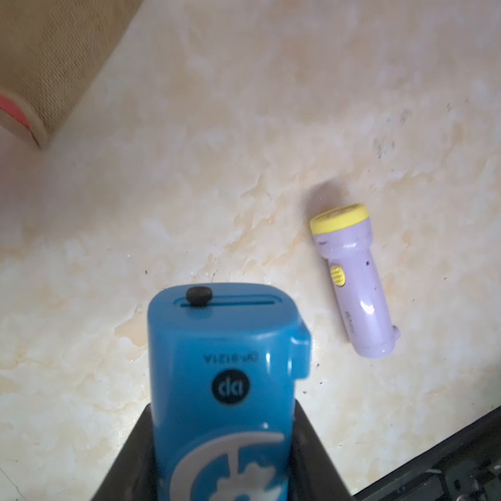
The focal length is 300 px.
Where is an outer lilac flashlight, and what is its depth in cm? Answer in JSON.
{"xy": [340, 227], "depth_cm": 23.3}
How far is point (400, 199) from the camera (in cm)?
28.8
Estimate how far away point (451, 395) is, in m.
0.300
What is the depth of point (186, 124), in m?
0.252
